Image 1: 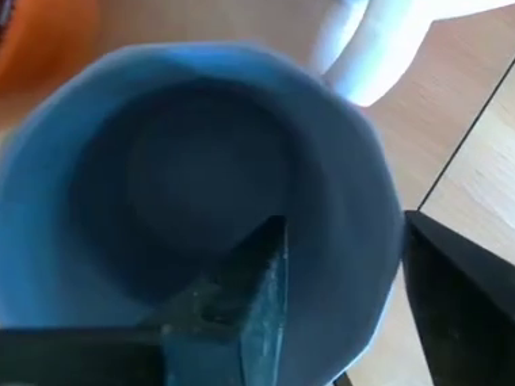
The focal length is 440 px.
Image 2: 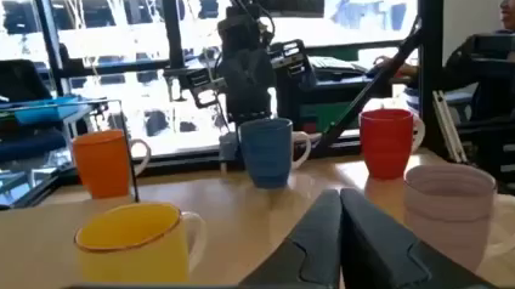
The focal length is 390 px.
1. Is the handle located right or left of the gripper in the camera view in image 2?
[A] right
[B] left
A
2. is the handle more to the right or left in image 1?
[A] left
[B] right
B
